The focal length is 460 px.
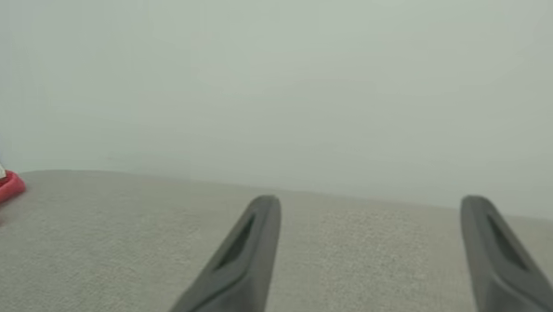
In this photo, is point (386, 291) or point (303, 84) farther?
point (303, 84)

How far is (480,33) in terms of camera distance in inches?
20.95

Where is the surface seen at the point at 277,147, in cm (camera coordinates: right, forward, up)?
(0.3, 74.1, 1.4)

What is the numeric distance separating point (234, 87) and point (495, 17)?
399 millimetres

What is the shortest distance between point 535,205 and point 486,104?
6.21 inches

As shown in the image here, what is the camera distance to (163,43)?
0.78 meters

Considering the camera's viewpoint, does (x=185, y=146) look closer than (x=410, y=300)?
No

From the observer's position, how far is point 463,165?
599mm

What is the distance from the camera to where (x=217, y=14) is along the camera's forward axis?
0.71 metres

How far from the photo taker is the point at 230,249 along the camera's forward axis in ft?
0.32

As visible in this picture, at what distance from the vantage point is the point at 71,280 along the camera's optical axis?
398mm

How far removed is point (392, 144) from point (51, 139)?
0.71m

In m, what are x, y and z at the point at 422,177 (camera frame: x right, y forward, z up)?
(0.211, 0.636, -0.030)

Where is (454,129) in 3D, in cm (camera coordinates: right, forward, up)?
(24.0, 58.9, 3.7)

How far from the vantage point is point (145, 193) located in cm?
57.2

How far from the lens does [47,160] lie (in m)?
1.04

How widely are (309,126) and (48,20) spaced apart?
51.2cm

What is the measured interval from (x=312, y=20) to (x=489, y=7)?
0.23 m

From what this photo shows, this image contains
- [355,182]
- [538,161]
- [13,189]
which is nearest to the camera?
[538,161]

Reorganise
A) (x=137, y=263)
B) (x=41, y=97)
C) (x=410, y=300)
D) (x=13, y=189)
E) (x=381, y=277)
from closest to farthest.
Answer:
1. (x=410, y=300)
2. (x=381, y=277)
3. (x=137, y=263)
4. (x=13, y=189)
5. (x=41, y=97)

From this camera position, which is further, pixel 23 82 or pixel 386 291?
pixel 23 82

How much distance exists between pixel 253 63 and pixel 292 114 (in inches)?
3.69

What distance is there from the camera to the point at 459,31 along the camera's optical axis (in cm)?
54.4
